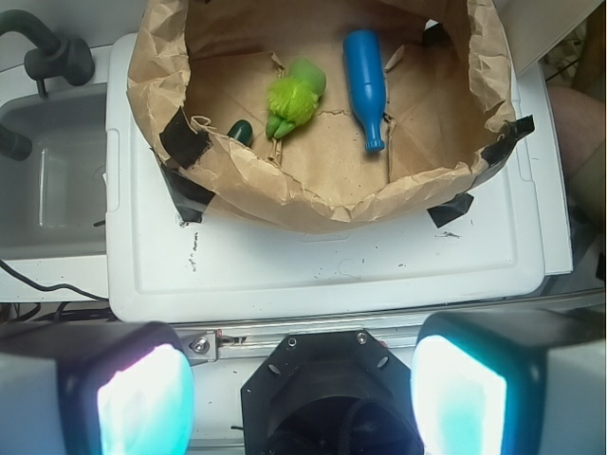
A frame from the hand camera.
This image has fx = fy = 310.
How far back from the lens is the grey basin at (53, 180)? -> I'd say 381 mm.
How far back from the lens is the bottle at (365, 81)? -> I'd say 275 mm.
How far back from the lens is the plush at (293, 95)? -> I'd say 268 mm.
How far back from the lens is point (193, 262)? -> I'd say 295 mm.
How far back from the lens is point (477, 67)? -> I'd say 199 mm.
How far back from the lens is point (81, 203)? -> I'd say 378 mm.
